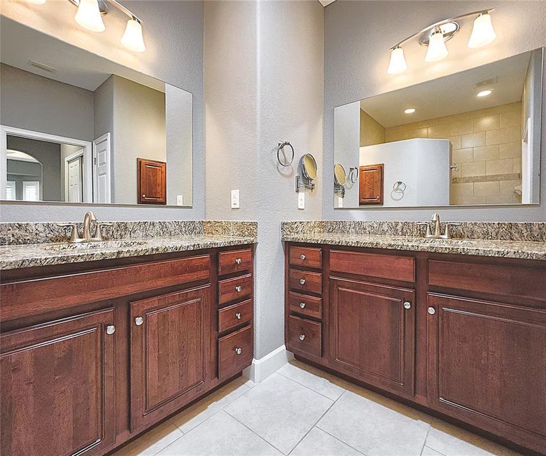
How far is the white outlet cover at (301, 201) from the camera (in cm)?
215.8
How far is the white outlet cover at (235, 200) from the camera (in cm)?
190.8
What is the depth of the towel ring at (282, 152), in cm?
194.1
